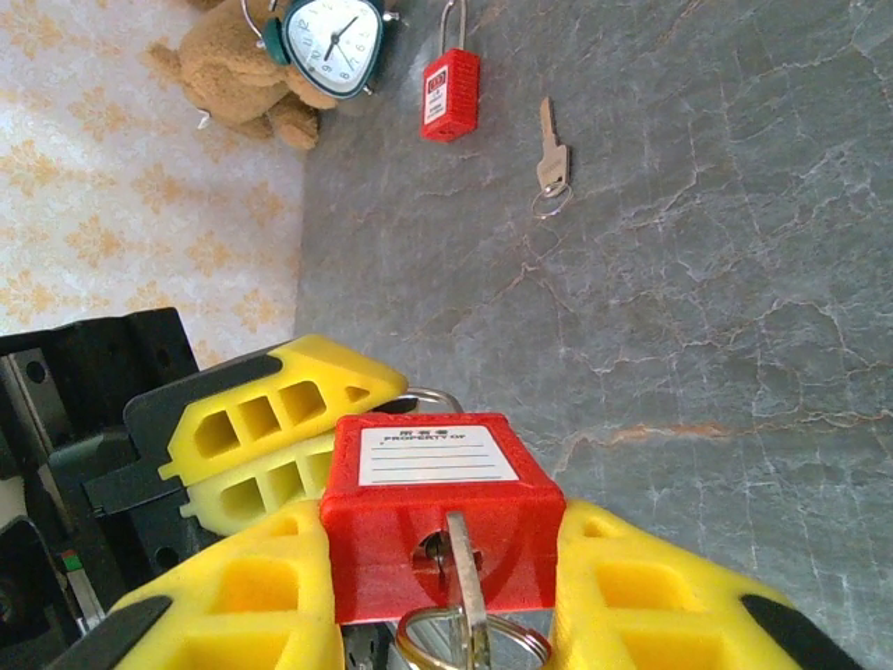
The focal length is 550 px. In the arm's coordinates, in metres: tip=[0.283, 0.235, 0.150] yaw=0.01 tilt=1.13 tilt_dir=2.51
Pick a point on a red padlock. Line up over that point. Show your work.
Red padlock: at (434, 536)
Going straight down, the gripper lands at: (843, 476)
Offset right in the image ~ 0.006 m, after correcting for the viewing angle (in raw pixels, the point is left of the landing spot)
Offset up in the image ~ 0.002 m
Image right, in the arm's axes = (cos(yaw), sin(yaw)) = (cos(0.01), sin(0.01)) = (1.000, 0.010)
Image up, in the arm's axes = (-sin(yaw), cos(yaw)) = (-0.010, 1.000)
Move = offset right * image right + offset up * image up = 0.006 * (1.000, 0.010) + 0.002 * (-0.010, 1.000) = (0.006, 0.002) m
Target = tip + move = (0.283, 0.235) + (0.006, 0.002) = (0.289, 0.237) m
Distance to move = sqrt(0.006**2 + 0.002**2) = 0.006 m
Lined up before moving (within 0.02 m)? 0.006 < 0.02, so yes
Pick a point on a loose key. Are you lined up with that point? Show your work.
Loose key: at (551, 165)
Going straight down, the gripper lands at: (843, 476)
Offset right in the image ~ -0.117 m
Offset up in the image ~ 0.139 m
Image right, in the arm's axes = (cos(yaw), sin(yaw)) = (cos(0.01), sin(0.01)) = (1.000, 0.010)
Image up, in the arm's axes = (-sin(yaw), cos(yaw)) = (-0.010, 1.000)
Move = offset right * image right + offset up * image up = -0.117 * (1.000, 0.010) + 0.139 * (-0.010, 1.000) = (-0.118, 0.138) m
Target = tip + move = (0.283, 0.235) + (-0.118, 0.138) = (0.165, 0.373) m
Distance to move = sqrt((-0.118)**2 + 0.138**2) = 0.182 m
Lined up (within 0.02 m)? 0.182 >= 0.02, so no
